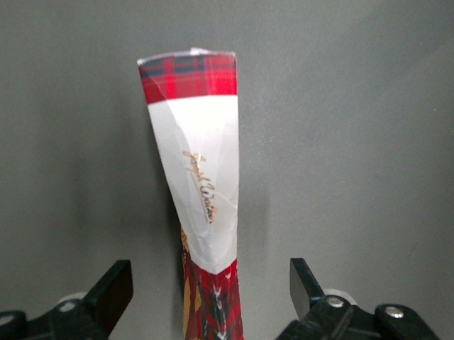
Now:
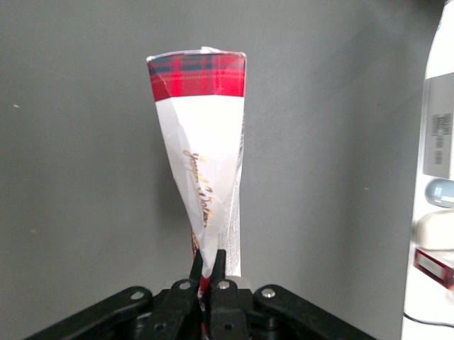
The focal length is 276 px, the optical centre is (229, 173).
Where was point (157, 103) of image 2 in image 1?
moved
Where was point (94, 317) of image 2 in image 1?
on the gripper
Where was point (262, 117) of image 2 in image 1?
[282, 93]
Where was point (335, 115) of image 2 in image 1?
[427, 93]
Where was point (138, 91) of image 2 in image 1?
[12, 19]
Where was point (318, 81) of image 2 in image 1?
[400, 23]
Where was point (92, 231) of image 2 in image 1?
out of view
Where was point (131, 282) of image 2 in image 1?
out of view
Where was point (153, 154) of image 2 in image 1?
[52, 163]
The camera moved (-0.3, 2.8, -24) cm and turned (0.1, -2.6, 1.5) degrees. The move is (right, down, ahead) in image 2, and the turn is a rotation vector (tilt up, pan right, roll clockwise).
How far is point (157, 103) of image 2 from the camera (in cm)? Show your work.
Same point in image 1: it moved, so can't triangulate
Depth ≈ 12.6 cm
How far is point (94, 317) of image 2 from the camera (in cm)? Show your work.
Same point in image 1: it moves with the camera, so can't triangulate
Depth ≈ 9.6 cm
